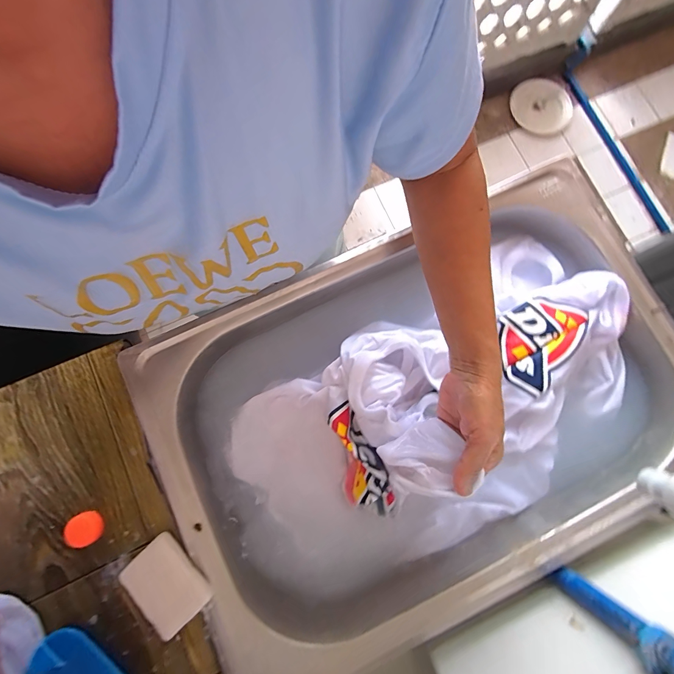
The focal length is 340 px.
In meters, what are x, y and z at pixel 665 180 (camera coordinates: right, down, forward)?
(1.261, -0.602, 1.308)

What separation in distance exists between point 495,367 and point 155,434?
0.358 metres

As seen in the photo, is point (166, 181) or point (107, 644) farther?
point (107, 644)

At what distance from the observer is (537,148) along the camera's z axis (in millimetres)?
1306

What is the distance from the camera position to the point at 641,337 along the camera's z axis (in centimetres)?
41.8

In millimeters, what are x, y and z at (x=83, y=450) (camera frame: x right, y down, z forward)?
(-276, 124, 371)

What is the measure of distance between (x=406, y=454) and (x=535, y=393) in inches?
7.14

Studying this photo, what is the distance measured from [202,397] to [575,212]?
0.521 meters

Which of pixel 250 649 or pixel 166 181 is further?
pixel 250 649

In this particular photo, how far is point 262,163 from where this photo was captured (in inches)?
7.08

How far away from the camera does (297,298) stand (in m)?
0.409

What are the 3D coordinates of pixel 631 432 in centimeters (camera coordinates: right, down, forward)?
(35.3, 11.5, 40.9)

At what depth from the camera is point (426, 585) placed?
37.9 centimetres

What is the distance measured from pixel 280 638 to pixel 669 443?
1.545ft

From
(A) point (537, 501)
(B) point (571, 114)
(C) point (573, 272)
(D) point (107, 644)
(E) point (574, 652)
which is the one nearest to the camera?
(E) point (574, 652)

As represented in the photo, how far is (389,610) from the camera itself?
362 mm

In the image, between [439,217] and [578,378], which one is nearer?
[439,217]

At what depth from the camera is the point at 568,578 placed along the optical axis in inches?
13.59

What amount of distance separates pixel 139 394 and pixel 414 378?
1.066ft

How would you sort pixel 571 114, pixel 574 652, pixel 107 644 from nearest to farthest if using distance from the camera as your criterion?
1. pixel 574 652
2. pixel 107 644
3. pixel 571 114

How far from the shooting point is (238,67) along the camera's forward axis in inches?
5.42

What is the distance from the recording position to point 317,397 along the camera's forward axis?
1.347 feet

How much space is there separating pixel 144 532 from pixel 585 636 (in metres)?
0.428
